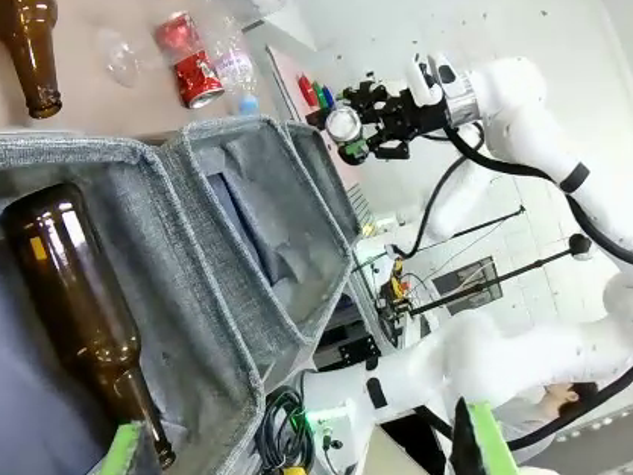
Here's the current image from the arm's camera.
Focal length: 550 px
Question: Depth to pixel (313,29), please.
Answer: 310 centimetres

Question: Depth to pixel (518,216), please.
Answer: 305 centimetres

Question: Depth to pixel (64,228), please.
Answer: 31 centimetres

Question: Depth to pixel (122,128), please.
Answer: 50 centimetres

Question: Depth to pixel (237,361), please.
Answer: 40 centimetres

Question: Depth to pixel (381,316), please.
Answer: 204 centimetres

